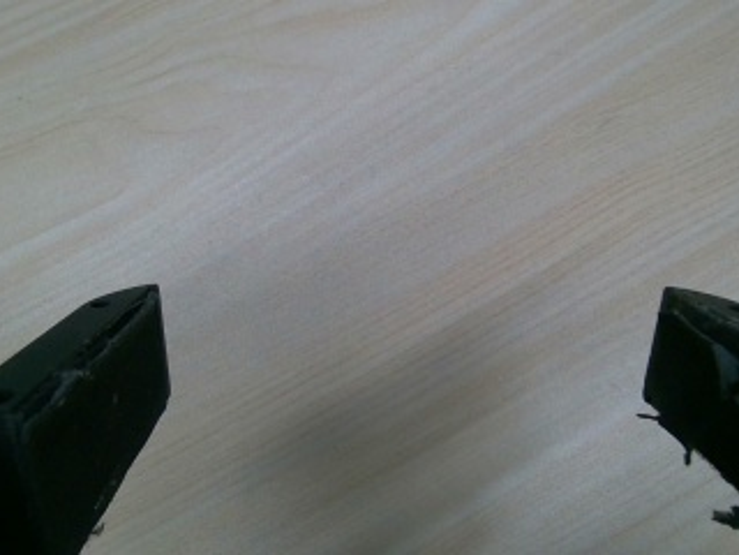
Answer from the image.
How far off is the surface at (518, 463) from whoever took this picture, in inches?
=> 5
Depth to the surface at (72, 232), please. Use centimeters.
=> 15
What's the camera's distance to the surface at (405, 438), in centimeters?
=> 13
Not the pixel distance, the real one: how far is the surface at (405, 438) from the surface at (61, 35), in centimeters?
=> 17
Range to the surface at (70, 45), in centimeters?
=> 16
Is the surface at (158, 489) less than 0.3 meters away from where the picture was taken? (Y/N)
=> Y
